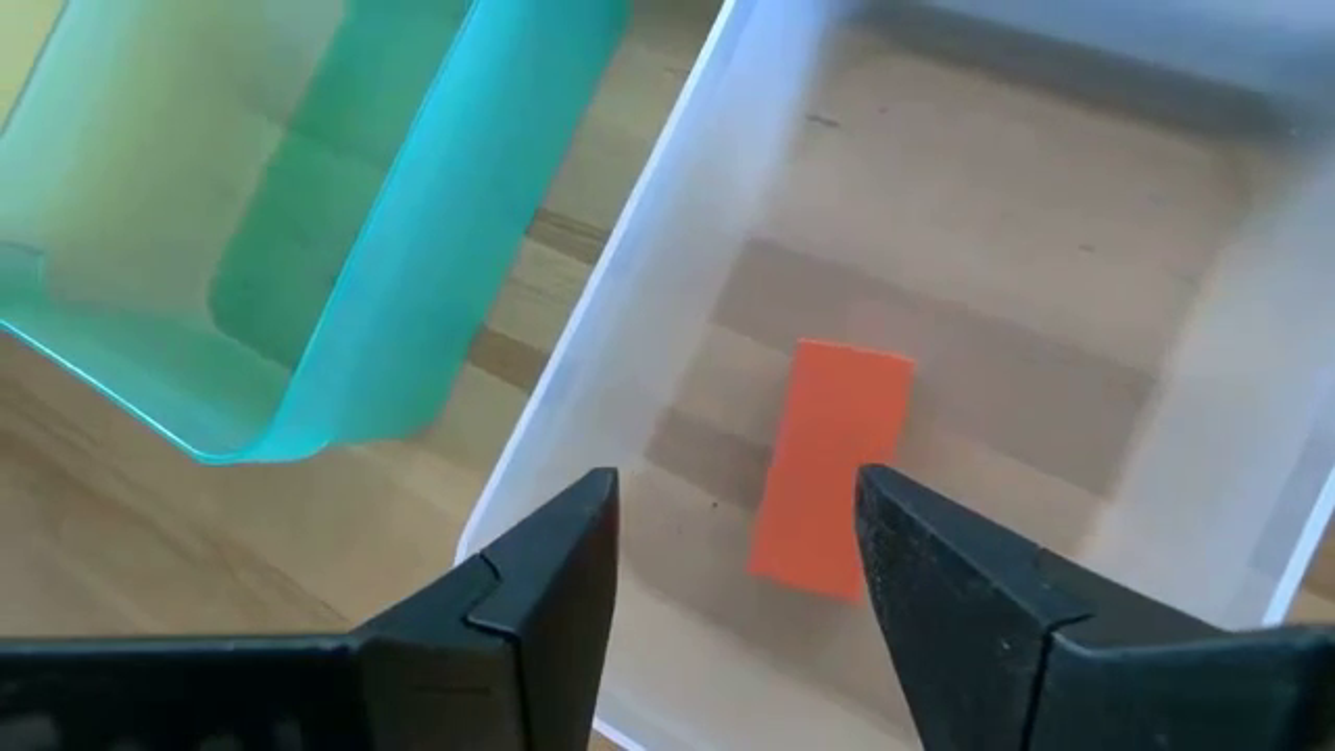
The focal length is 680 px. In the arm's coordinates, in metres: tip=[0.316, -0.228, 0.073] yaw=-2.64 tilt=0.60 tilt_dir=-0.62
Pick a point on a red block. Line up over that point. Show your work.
Red block: at (829, 470)
Where the gripper would land: (794, 495)
Gap right in the image ≈ 0.009 m
Gap up in the image ≈ 0.006 m
Image right, in the arm's axes = (cos(yaw), sin(yaw)) = (cos(-2.64), sin(-2.64)) = (-0.877, -0.481)
Image up, in the arm's axes = (-sin(yaw), cos(yaw)) = (0.481, -0.877)
Move = gap right * image right + gap up * image up = 0.009 * (-0.877, -0.481) + 0.006 * (0.481, -0.877) = (-0.005, -0.010) m
Target = tip + move = (0.316, -0.228) + (-0.005, -0.010) = (0.311, -0.238) m
Length of the move = sqrt((-0.005)^2 + (-0.010)^2) = 0.011 m
Lined up before moving (within 0.02 m)? 0.011 < 0.02, so yes
